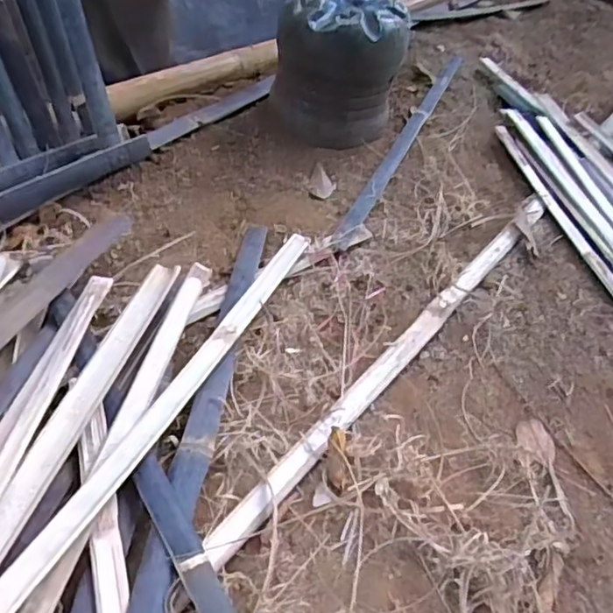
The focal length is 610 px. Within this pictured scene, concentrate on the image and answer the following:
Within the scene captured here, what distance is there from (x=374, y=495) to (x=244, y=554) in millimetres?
156

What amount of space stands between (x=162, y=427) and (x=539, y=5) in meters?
1.918

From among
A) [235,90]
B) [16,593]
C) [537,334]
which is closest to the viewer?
[16,593]

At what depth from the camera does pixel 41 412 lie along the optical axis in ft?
2.147

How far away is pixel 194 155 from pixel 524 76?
3.078 ft

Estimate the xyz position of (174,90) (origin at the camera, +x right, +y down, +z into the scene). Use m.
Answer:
(-0.263, -0.431, 1.216)

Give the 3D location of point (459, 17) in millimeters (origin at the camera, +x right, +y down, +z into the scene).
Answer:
(445, -841, 1773)

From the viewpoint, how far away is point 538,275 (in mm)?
1019

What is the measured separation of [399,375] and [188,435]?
30.3 cm

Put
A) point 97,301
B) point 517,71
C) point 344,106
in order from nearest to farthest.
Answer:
point 97,301, point 344,106, point 517,71

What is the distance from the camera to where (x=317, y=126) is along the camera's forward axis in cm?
114.3

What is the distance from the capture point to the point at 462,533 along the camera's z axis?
0.640m

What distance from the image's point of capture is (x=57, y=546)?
0.553 metres

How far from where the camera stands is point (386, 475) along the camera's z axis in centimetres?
69.6

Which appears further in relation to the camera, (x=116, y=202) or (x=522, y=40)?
(x=522, y=40)

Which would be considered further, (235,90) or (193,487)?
(235,90)

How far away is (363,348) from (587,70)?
1.281 m

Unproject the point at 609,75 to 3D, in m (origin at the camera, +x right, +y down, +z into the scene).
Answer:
(0.827, -0.629, 1.658)

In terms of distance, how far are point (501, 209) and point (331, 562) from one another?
2.410ft

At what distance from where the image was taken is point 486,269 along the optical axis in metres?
0.997

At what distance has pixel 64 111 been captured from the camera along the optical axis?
40.06 inches

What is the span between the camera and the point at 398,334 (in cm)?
88.3

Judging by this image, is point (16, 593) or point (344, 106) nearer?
point (16, 593)
